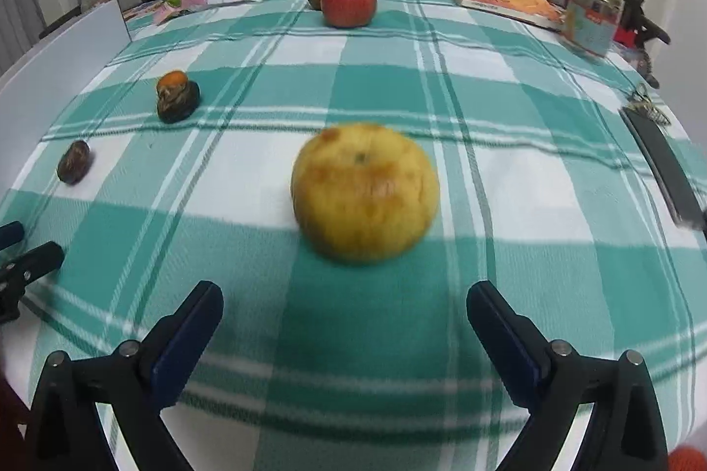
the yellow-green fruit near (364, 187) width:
5.8 centimetres
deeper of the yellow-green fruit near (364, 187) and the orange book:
The orange book
